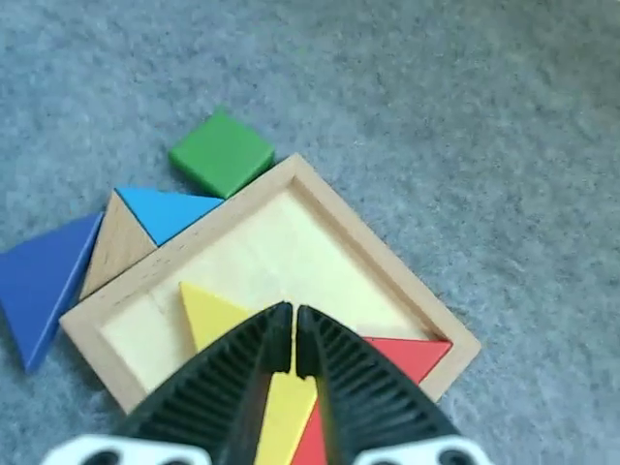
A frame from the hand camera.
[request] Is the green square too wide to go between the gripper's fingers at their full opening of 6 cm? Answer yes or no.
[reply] No
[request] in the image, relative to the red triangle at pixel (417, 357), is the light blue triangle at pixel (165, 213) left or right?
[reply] Left
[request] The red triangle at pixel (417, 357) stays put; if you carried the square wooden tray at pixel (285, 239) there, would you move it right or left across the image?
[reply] Right
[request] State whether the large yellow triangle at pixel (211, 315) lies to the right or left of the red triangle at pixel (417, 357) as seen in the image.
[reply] Left
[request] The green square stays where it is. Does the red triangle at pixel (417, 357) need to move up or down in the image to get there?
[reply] Up
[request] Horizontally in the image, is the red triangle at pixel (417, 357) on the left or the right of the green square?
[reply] Right
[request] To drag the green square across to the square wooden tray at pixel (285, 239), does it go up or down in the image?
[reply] Down
